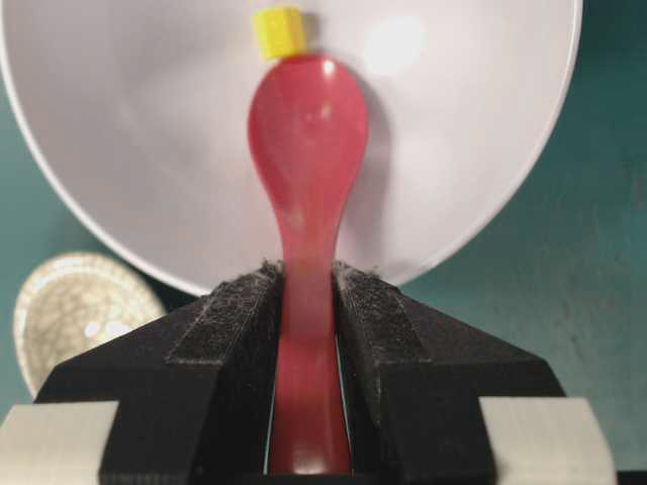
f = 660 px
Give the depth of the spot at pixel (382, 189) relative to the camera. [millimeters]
Approx. 206 millimeters

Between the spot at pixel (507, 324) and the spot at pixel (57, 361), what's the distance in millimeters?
Approx. 175 millimeters

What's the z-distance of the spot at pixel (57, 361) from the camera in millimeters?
Approx. 259 millimeters

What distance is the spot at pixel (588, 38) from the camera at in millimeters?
Approx. 219 millimeters

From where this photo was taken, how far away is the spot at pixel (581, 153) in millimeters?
Approx. 228 millimeters

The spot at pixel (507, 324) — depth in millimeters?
Approx. 247 millimeters

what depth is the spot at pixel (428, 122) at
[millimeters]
Approx. 209 millimeters

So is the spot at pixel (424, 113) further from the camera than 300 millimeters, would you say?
Nope

